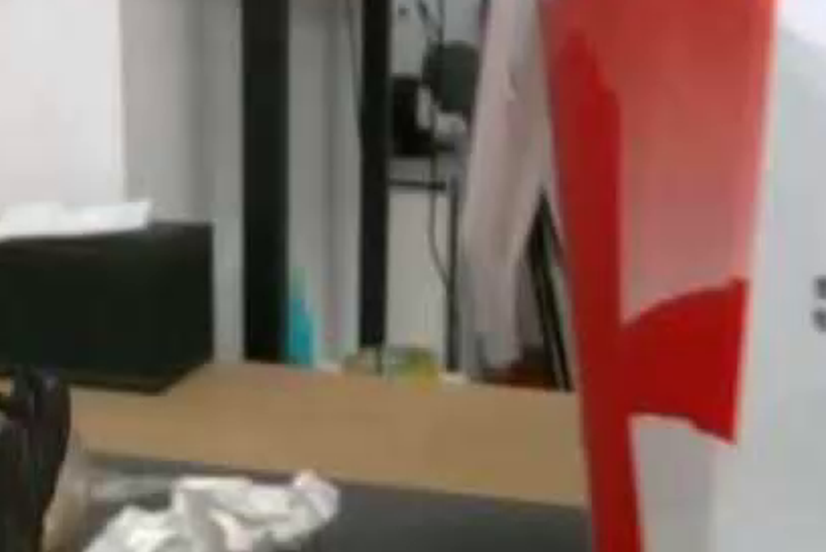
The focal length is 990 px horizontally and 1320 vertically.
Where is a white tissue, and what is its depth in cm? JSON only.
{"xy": [219, 526], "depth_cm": 50.3}
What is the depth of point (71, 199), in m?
0.986
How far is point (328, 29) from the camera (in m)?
1.438
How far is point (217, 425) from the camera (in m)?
0.735
